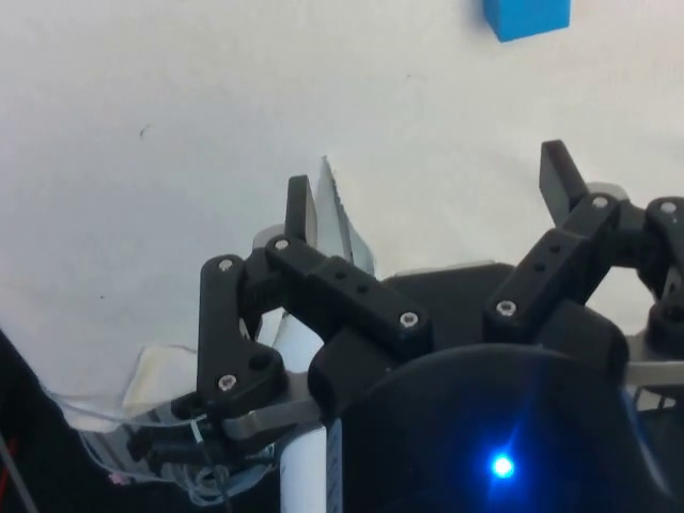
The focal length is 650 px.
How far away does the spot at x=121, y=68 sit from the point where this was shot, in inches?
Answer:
20.2 inches.
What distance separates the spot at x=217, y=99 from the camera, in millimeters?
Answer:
537 millimeters.
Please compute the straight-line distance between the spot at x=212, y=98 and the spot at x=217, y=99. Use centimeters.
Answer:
0.4 centimeters.
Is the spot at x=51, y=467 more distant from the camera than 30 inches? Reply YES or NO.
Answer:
YES.
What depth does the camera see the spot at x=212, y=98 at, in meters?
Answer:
0.536 meters.
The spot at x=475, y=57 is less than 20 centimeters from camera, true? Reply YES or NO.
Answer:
NO.
